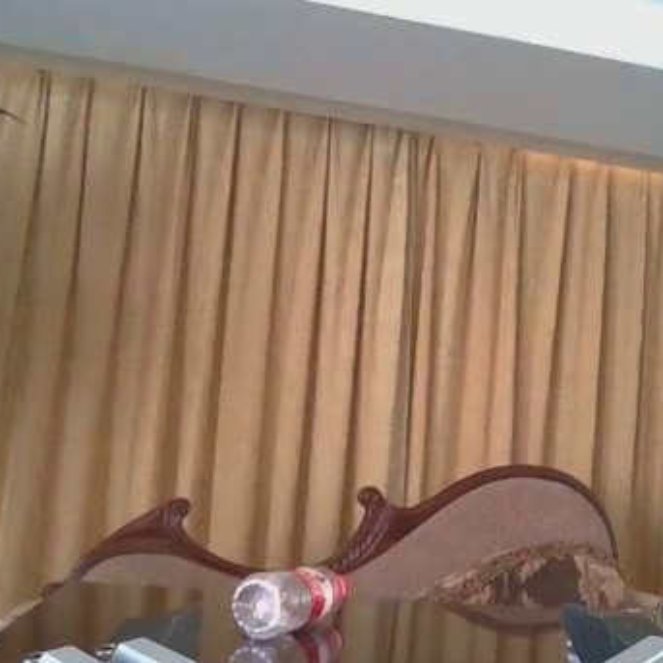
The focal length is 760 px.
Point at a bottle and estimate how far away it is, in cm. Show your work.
Pixel: (275, 602)
Opposite edges: (286, 571), (293, 628)
Apparent size = sqrt((293 - 286)^2 + (628 - 571)^2) = 57 px
Real size: about 5.6 cm
Distance from the camera = focal length * real size / apparent size = 760 * 5.6 / 57 = 74.7 cm
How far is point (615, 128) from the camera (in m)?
2.616
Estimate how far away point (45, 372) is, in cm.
262.2
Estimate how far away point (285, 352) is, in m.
2.779
